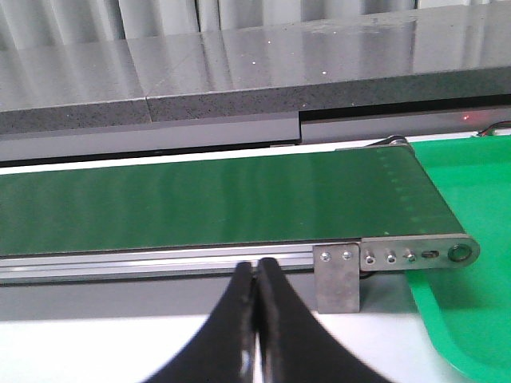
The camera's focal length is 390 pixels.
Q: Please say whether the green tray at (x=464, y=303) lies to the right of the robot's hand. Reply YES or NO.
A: YES
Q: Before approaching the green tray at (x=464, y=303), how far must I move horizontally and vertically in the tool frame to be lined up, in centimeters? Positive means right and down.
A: 16.1, 12.7
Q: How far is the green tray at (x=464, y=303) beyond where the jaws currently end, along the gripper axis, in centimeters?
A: 16.0
